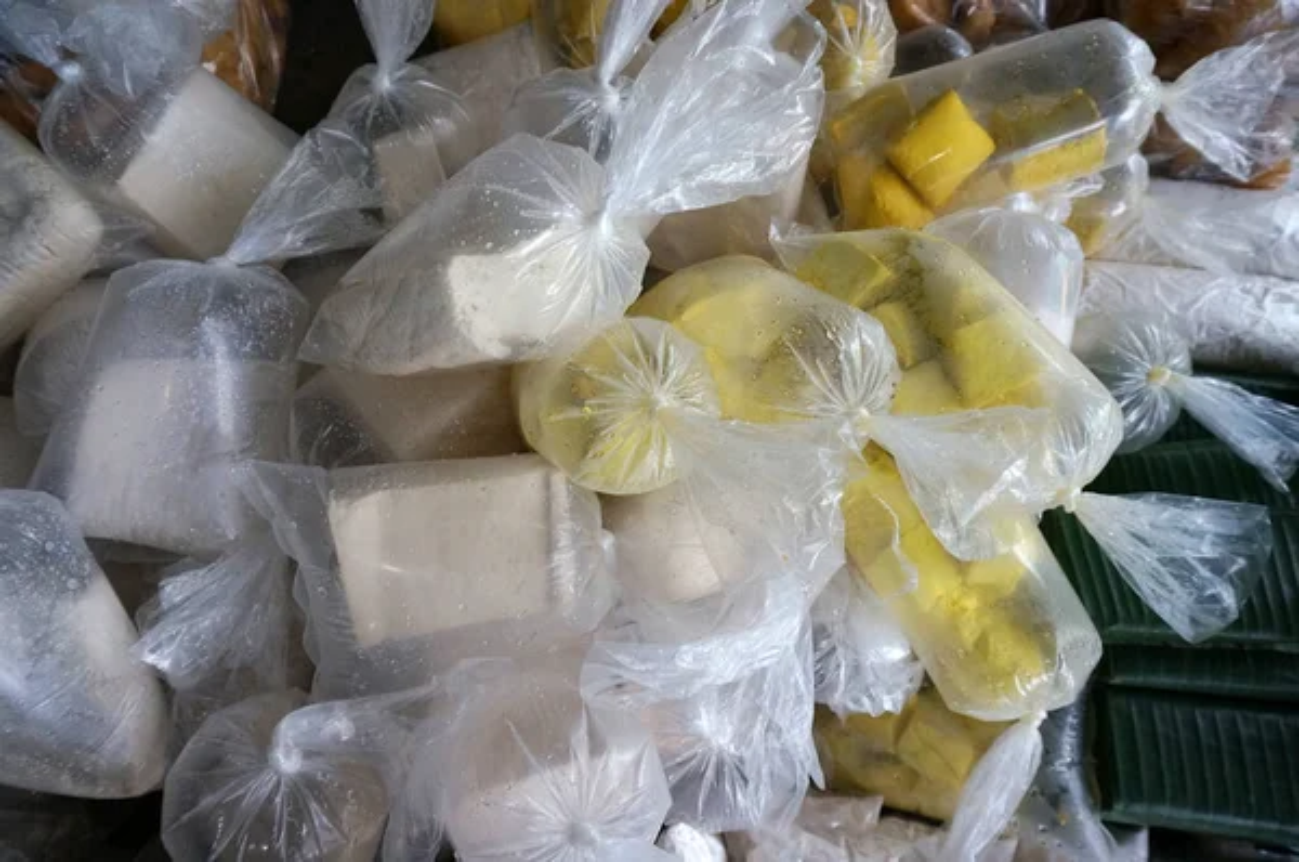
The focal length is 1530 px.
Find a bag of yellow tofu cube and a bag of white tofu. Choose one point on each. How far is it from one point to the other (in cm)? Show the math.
Bag of yellow tofu cube: at (845, 384), depth ≈ 69.0 cm
Bag of white tofu: at (434, 564), depth ≈ 69.7 cm
Offset in the image plane ≈ 20.3 cm
Depth offset = 69.7 - 69.0 = 0.7 cm
Straight-line distance = √(offset in the image plane² + depth offset²) = √(20.3² + 0.7²) = 20.3 cm
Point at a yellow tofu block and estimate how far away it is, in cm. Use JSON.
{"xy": [940, 150], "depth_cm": 79.7}
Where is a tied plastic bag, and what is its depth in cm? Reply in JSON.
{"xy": [1040, 122], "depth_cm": 82.1}
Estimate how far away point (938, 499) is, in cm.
70.4
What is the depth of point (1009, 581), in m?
0.76
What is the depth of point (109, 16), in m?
0.78
